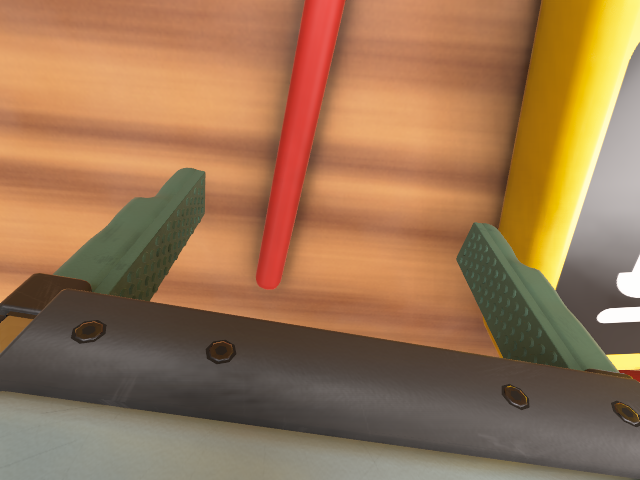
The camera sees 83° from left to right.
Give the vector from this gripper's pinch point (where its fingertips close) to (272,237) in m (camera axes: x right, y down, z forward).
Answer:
(-0.034, 0.008, 0.047)

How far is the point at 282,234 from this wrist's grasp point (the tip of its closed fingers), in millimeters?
54

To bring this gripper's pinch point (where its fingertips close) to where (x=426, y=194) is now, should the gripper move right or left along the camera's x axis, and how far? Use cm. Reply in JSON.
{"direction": "right", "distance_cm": 5.1}

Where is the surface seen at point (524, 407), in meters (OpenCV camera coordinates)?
(0.034, 0.028, 0.061)

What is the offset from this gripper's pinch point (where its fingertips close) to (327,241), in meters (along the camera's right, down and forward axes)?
(-0.003, 0.010, 0.066)

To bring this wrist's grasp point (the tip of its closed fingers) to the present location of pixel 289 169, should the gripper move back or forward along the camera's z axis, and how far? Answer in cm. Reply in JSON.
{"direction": "forward", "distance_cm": 2.5}

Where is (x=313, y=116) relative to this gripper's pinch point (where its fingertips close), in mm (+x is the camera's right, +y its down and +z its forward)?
(-11, -47, 13)

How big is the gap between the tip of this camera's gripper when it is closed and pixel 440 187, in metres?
0.076

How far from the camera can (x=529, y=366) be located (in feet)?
0.226

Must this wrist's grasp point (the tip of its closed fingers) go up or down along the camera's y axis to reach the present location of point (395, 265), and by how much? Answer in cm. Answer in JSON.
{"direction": "down", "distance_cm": 2.5}

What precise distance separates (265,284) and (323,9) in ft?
0.470

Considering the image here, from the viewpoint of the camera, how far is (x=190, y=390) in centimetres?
5.2

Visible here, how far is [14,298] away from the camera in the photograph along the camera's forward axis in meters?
0.071

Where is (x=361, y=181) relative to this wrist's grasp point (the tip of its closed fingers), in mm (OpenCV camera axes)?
(15, -22, 44)

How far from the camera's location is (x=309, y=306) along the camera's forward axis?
247 mm

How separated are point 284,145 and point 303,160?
0.012 m

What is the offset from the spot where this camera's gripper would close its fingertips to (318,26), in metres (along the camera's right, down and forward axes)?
(-0.008, -0.076, -0.008)

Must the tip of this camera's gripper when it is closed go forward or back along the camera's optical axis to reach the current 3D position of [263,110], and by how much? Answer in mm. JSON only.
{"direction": "forward", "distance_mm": 26}

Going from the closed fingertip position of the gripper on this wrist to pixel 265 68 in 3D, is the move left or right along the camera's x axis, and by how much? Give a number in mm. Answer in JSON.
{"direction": "left", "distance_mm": 33}
